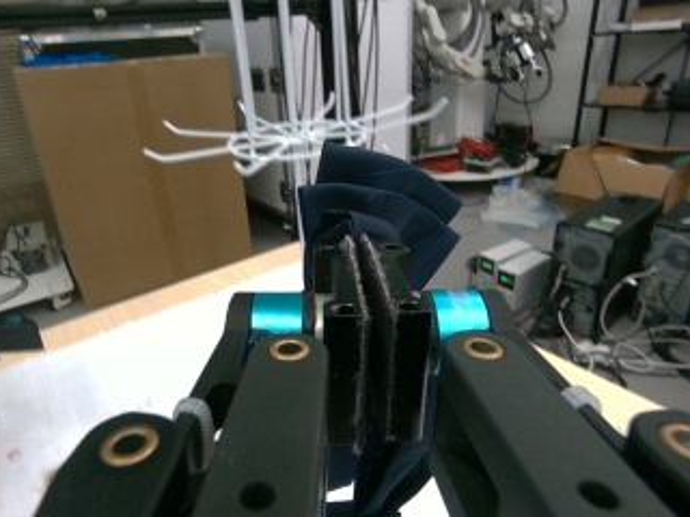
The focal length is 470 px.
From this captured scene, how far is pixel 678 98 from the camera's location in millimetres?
2514

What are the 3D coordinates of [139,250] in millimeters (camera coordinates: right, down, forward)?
(-857, -31, 1885)

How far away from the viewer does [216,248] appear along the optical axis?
6.870ft

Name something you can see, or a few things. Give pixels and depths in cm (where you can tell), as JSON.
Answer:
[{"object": "navy cloth", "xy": [380, 199], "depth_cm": 14.5}, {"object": "wire rack", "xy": [305, 134]}]

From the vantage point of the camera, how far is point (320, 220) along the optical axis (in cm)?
14.1

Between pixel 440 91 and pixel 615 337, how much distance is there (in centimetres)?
194.1

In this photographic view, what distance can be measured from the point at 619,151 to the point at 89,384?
2832 millimetres

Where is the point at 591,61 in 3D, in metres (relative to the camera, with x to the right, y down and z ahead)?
(1.531, -1.232, 3.030)

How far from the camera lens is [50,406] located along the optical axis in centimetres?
38.3

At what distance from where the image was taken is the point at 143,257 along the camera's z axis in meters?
1.905

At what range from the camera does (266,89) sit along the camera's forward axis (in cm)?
218.8

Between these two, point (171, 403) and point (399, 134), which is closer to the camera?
point (171, 403)

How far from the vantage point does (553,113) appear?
322.5 centimetres

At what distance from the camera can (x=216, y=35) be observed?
2.151 m

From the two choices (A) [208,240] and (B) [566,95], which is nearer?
(A) [208,240]

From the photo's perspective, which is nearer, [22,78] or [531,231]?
[22,78]

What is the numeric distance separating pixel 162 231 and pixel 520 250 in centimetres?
143.0

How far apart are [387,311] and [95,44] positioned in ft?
6.906
